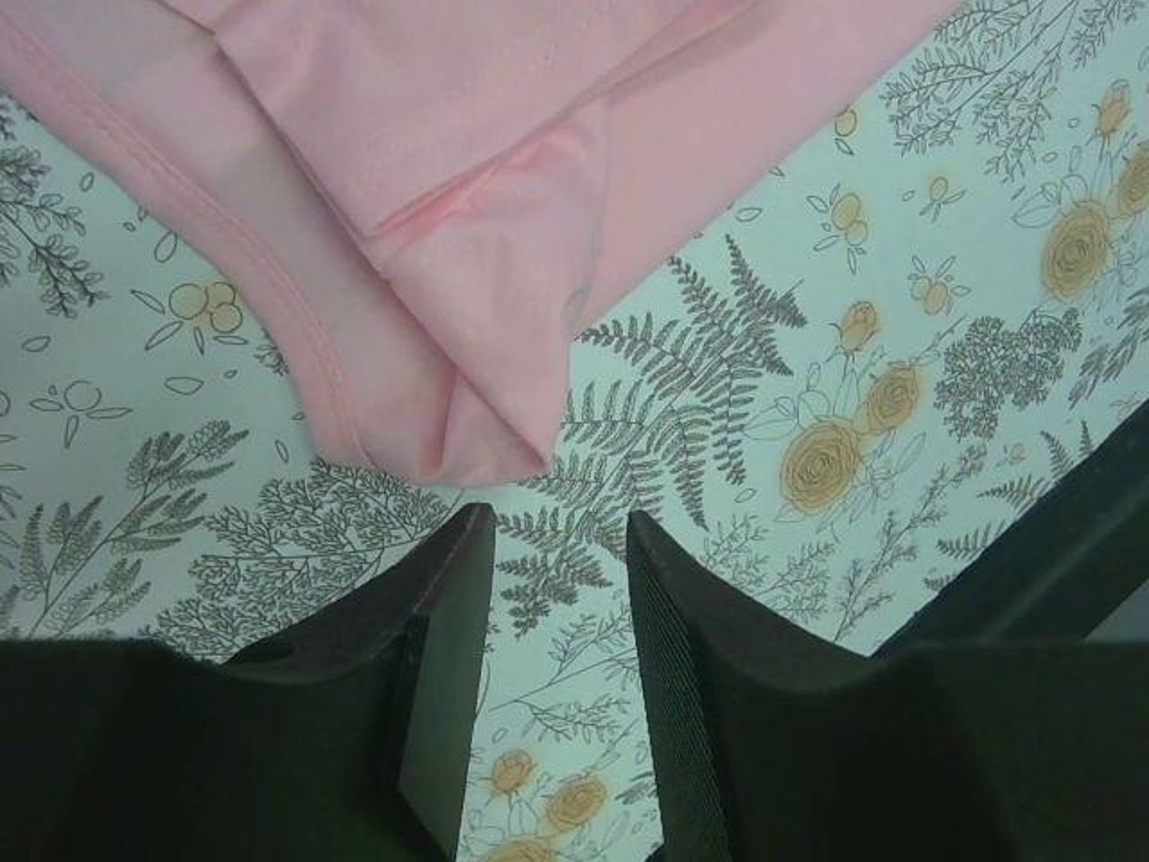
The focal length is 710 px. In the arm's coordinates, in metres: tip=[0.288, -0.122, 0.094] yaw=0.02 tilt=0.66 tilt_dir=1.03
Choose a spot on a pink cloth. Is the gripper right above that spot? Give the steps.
Pink cloth: pixel (428, 184)
Where the gripper would land: (485, 446)
Offset right in the image ≈ -0.012 m
Offset up in the image ≈ 0.068 m
Image right, in the arm's axes = (cos(yaw), sin(yaw)) = (cos(0.02), sin(0.02)) = (1.000, 0.020)
Image up, in the arm's axes = (-sin(yaw), cos(yaw)) = (-0.020, 1.000)
Move = offset right · image right + offset up · image up = -0.012 · (1.000, 0.020) + 0.068 · (-0.020, 1.000) = (-0.013, 0.068) m
New position = tip + move = (0.288, -0.122) + (-0.013, 0.068) = (0.275, -0.054) m
Distance to move = √((-0.013)² + 0.068²) = 0.069 m
Lined up (within 0.02 m)? 0.069 ≥ 0.02, so no
